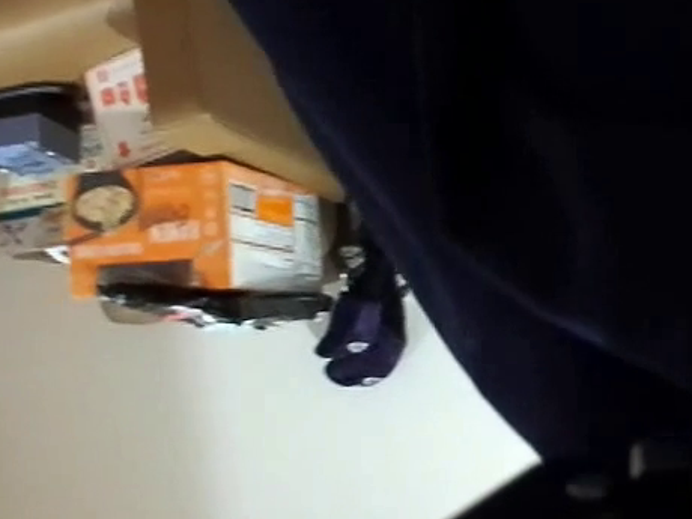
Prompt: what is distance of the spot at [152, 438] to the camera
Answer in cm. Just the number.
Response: 255

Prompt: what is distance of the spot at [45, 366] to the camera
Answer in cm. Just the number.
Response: 263

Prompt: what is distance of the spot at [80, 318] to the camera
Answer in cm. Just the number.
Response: 261

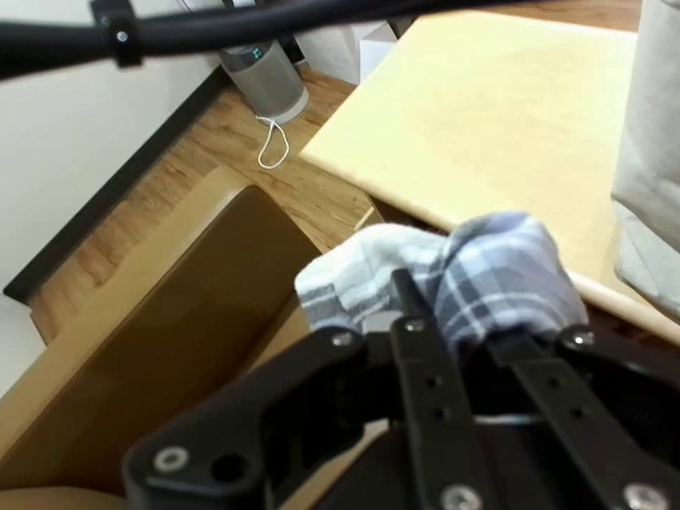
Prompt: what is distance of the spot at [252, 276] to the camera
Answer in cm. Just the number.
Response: 95

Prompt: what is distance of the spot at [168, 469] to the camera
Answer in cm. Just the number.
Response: 8

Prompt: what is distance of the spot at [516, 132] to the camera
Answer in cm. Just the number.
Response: 98

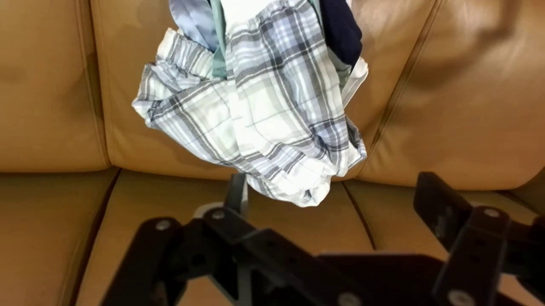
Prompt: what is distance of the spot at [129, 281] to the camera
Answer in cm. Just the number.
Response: 8

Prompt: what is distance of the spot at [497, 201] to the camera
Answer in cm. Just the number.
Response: 89

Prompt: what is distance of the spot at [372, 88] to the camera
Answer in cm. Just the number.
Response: 66

